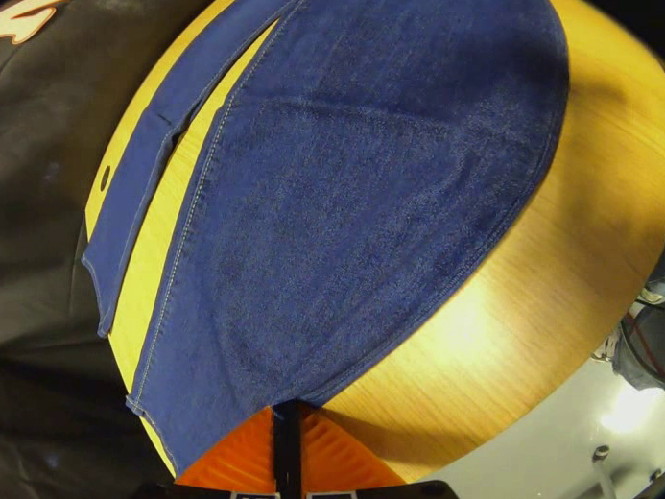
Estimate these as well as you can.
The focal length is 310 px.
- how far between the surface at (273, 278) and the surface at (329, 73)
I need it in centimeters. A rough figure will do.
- 13 cm
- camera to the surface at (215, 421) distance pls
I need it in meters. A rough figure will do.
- 0.15 m
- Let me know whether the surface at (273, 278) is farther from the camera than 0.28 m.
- no
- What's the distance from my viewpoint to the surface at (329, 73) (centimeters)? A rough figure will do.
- 14 cm
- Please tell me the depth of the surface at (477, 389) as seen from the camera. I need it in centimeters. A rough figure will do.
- 9 cm
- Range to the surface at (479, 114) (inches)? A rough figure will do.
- 4 in
